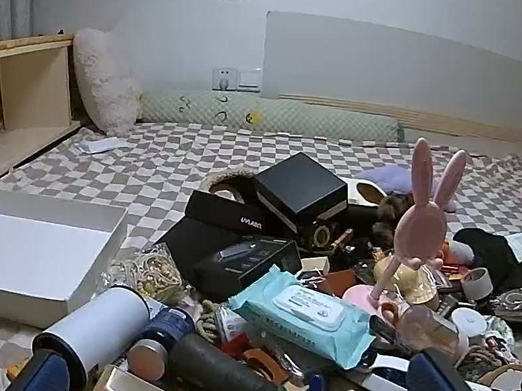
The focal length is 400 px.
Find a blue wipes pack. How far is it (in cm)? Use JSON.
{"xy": [317, 321], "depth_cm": 38.1}
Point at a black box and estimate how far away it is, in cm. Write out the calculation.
Pixel: (298, 191)
Endpoints: (268, 208), (335, 175)
Apparent span = √((335 - 268)² + (208 - 175)²) = 75 px
True span ≈ 10.9 cm
Distance = focal length × true span / apparent span = 400 × 10.9 / 75 = 58.1 cm
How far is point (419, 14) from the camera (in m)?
1.156
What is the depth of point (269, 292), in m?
0.418
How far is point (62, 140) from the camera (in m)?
1.031
